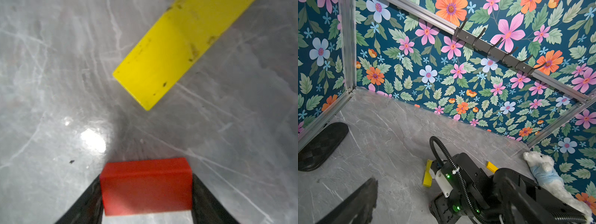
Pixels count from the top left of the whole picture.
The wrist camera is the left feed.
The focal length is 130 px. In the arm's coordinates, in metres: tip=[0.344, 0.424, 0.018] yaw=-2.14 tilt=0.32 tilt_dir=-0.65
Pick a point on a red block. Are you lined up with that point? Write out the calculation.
Red block: at (146, 194)
Going straight down, the gripper lands at: (142, 181)
Offset right in the picture: about 0.002 m
Offset up in the picture: about 0.002 m
Picture right, in the arm's axes = (cos(yaw), sin(yaw)) = (cos(-2.14), sin(-2.14)) = (-0.539, -0.842)
Picture up, in the arm's axes = (-sin(yaw), cos(yaw)) = (0.842, -0.539)
Move = offset right * picture right + offset up * picture up = 0.002 * (-0.539, -0.842) + 0.002 * (0.842, -0.539) = (0.001, -0.003) m
New position = tip + move = (0.344, 0.424) + (0.001, -0.003) = (0.345, 0.421) m
Length of the move = sqrt(0.001^2 + (-0.003)^2) = 0.003 m
Lined up (within 0.02 m)? 0.003 < 0.02, so yes
